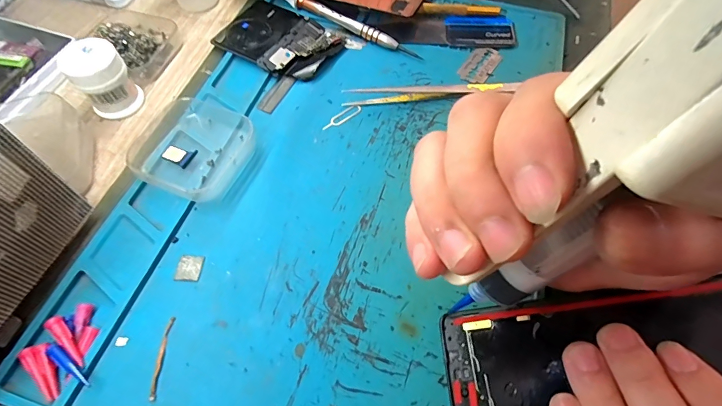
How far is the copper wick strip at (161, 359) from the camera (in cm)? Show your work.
Edges: (172, 316), (150, 402)
Physical span ≈ 4.3 cm
Span in the image = sqrt((172 - 150)^2 + (402 - 316)^2) = 89 px
Focal length ≈ 390 px
Distance = focal length * physical span / span in the image = 390 * 4.3 / 89 = 18.8 cm
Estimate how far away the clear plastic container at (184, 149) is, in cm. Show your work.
Edges: (148, 127), (242, 169)
Physical span ≈ 6.6 cm
Span in the image = sqrt((242 - 148)^2 + (169 - 127)^2) = 103 px
Distance = focal length * physical span / span in the image = 390 * 6.6 / 103 = 25.0 cm
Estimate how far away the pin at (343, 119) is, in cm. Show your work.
Edges: (322, 130), (360, 106)
Physical span ≈ 3.1 cm
Span in the image = sqrt((360 - 322)^2 + (130 - 106)^2) = 45 px
Distance = focal length * physical span / span in the image = 390 * 3.1 / 45 = 26.9 cm
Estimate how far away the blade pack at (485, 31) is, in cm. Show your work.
Edges: (445, 32), (515, 31)
Physical span ≈ 5.6 cm
Span in the image = sqrt((515 - 445)^2 + (32 - 31)^2) = 70 px
Distance = focal length * physical span / span in the image = 390 * 5.6 / 70 = 31.2 cm
